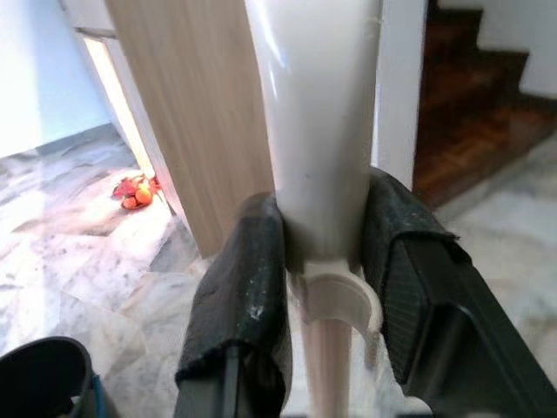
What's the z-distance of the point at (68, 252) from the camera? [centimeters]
147.7 centimeters
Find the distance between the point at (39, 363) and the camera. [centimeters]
80.6 centimeters
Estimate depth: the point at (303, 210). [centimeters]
7.5 centimeters
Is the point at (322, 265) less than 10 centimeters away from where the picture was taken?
yep
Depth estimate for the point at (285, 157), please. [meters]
0.073 meters
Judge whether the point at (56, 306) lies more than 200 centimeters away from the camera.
nope
